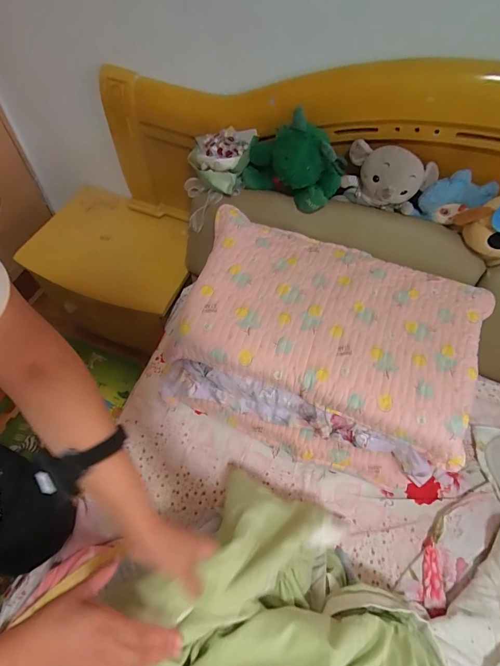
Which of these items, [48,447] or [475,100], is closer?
[48,447]

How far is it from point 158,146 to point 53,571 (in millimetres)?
1135

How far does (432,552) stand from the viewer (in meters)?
0.770

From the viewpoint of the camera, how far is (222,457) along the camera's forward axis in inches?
34.01

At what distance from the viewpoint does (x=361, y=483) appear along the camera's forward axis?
85.3cm

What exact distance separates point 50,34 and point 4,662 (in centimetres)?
136.3

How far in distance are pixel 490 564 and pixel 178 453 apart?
723mm

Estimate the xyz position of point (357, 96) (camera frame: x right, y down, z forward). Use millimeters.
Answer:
(229, -502, 734)

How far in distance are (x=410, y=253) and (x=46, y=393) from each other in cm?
90.1

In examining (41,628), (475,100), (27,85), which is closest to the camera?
(41,628)

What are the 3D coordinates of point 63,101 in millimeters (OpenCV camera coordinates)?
(-609, -757, 1128)

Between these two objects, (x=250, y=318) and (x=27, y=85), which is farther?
(x=27, y=85)

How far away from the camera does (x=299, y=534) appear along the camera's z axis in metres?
0.589

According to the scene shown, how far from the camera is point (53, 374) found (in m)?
0.372

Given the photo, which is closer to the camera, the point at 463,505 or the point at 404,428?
the point at 404,428

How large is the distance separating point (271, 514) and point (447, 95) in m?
0.897

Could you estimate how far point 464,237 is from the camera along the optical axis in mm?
837

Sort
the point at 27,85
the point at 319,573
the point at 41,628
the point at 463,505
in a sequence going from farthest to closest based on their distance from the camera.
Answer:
the point at 27,85 > the point at 463,505 > the point at 319,573 > the point at 41,628

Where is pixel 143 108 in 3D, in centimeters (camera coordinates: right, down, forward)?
(-30.6, -64.3, 99.1)

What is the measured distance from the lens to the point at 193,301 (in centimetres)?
77.6

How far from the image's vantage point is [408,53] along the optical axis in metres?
0.704

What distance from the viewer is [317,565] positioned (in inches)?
27.38

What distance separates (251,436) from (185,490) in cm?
20.2
